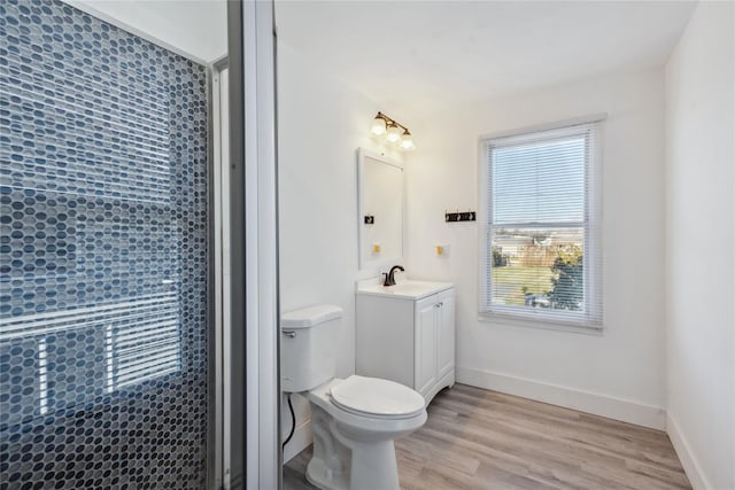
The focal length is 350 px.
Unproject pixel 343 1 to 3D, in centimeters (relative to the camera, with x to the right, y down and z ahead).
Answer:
(-11, -114, 164)

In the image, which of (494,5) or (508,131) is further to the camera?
(508,131)

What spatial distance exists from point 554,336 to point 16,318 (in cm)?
287

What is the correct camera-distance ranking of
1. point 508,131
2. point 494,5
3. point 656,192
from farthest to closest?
point 508,131
point 656,192
point 494,5

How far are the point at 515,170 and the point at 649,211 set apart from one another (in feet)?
2.95

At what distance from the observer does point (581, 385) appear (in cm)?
251

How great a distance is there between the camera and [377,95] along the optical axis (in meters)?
2.74

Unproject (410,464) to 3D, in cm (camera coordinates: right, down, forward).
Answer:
(23, 118, 190)

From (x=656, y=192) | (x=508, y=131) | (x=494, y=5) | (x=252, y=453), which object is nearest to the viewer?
(x=252, y=453)

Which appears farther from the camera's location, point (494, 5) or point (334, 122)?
point (334, 122)

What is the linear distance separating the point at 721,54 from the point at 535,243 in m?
1.47

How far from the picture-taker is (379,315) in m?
2.46

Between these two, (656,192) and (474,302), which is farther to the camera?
(474,302)

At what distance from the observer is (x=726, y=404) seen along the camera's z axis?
4.50 ft

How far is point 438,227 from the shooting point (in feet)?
10.0

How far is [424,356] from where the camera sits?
7.86ft

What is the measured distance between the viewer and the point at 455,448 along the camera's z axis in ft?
6.71

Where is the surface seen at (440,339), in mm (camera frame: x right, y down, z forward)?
(547, 706, 2639)

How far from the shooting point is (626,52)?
6.89ft

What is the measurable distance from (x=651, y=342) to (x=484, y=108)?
204 cm

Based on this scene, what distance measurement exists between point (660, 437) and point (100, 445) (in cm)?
285

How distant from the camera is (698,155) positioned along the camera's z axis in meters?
1.67

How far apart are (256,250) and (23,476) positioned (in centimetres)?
55
